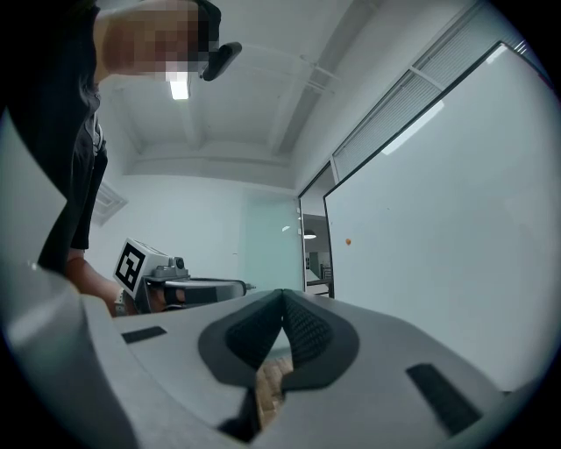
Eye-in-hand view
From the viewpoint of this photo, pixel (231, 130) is 206 centimetres away.
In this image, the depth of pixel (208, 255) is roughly 156 centimetres.
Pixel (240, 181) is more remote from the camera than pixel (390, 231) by 174 centimetres.
